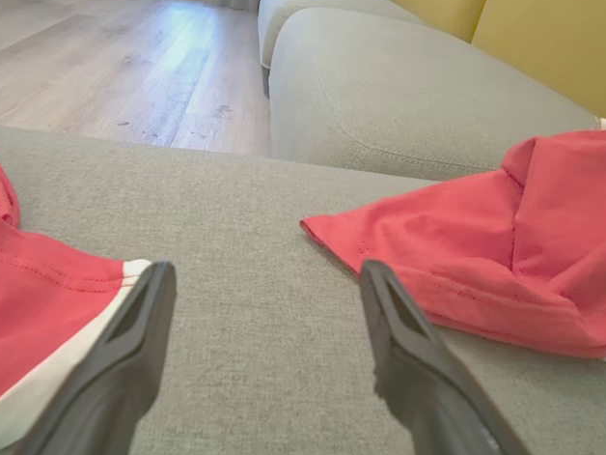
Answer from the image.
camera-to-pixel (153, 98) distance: 1514 mm
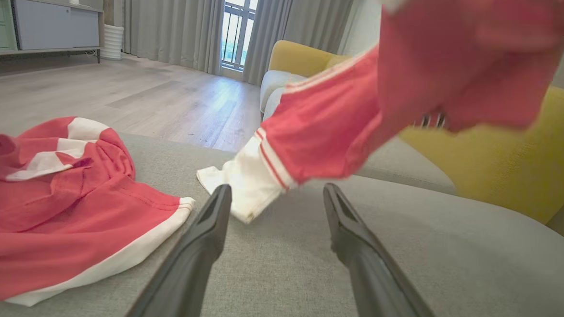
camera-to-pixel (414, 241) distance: 286 mm
